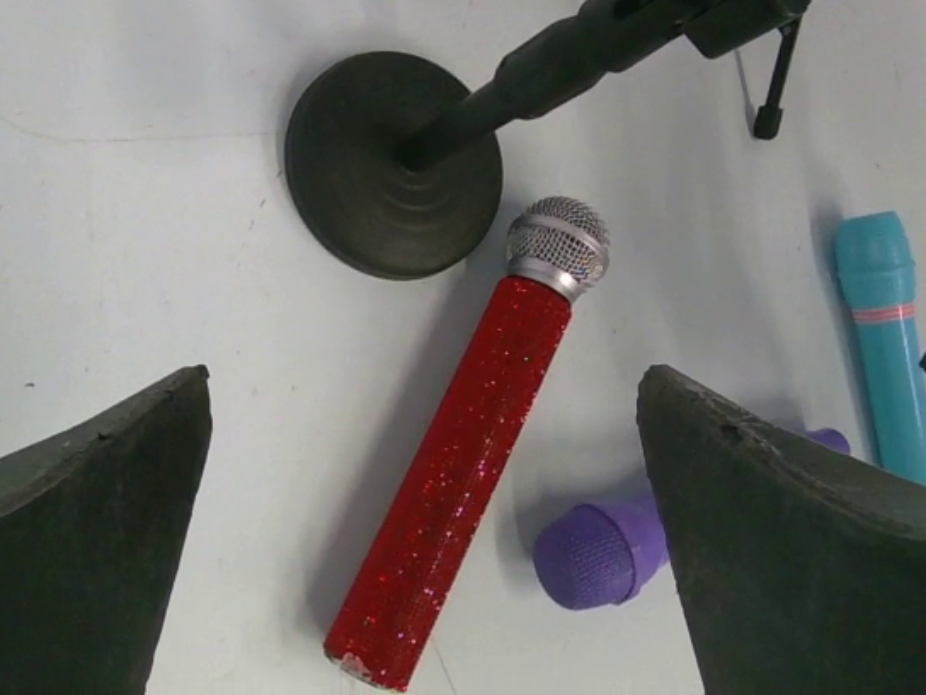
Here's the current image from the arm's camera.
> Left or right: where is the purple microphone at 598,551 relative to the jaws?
Right, I think.
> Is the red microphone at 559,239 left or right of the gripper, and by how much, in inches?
Approximately 2.4 inches to the right.
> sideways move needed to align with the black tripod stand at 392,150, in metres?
I'd say 0.016 metres to the left.
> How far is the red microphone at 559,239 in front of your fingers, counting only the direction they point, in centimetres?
Looks like 15.5 centimetres.
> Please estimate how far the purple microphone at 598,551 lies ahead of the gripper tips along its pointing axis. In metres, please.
0.042 metres.
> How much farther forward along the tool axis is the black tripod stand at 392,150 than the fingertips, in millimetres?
About 183 millimetres along the axis.
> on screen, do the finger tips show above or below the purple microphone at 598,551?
The finger tips appear above the purple microphone at 598,551 in the photo.
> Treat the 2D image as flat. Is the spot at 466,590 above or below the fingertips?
The spot at 466,590 appears below the fingertips in the 2D image.
